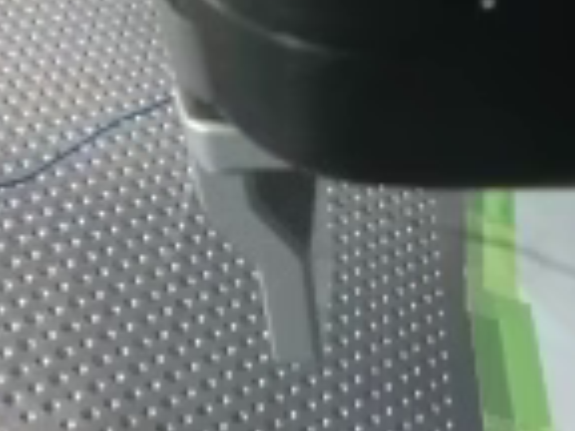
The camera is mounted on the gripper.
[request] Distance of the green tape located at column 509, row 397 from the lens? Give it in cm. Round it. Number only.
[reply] 77
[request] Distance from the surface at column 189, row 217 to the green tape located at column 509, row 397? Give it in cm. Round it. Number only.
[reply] 24
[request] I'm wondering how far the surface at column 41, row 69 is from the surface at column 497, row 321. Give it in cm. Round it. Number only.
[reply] 36
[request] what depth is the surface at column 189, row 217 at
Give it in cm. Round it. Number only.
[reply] 81
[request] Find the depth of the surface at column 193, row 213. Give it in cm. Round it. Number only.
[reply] 82
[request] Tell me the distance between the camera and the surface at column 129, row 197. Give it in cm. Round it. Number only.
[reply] 81
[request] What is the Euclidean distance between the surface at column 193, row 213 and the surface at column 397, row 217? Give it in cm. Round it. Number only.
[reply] 16
